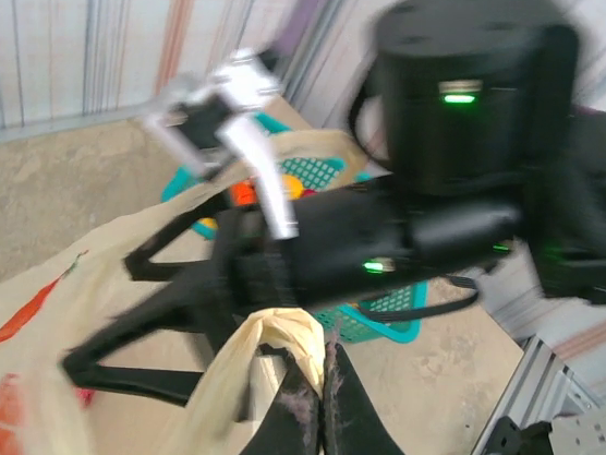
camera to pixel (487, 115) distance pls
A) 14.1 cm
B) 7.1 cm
A

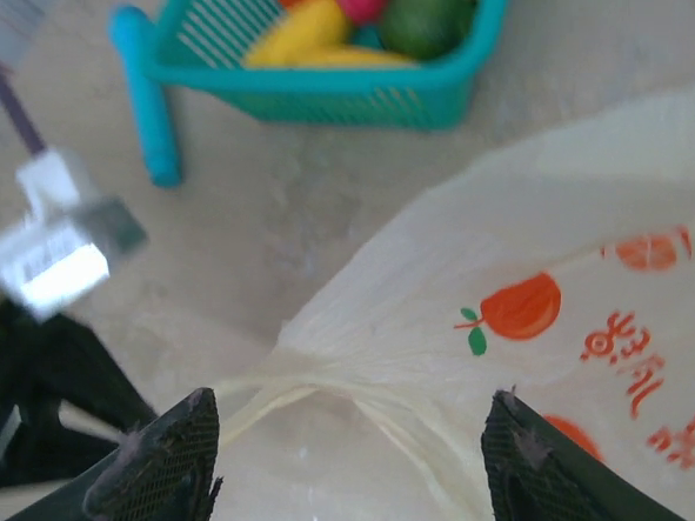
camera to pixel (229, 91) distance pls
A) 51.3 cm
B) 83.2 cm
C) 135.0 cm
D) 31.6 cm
D

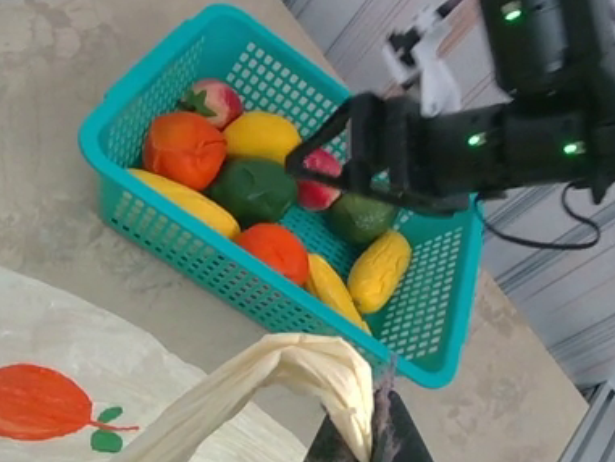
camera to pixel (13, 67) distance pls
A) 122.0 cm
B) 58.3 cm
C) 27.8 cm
B

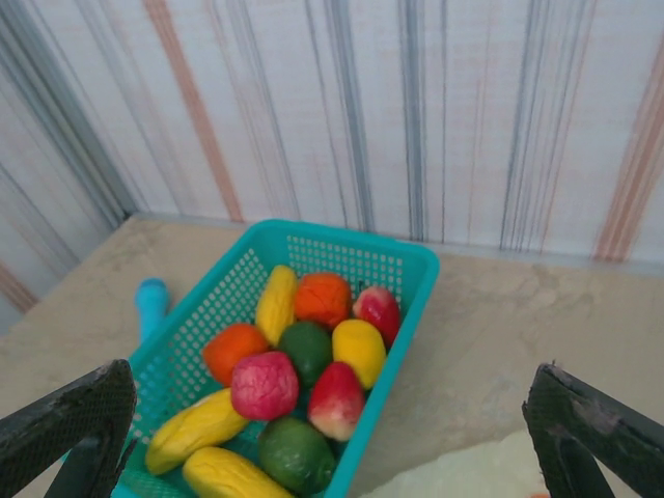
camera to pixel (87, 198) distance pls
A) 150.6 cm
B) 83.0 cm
B

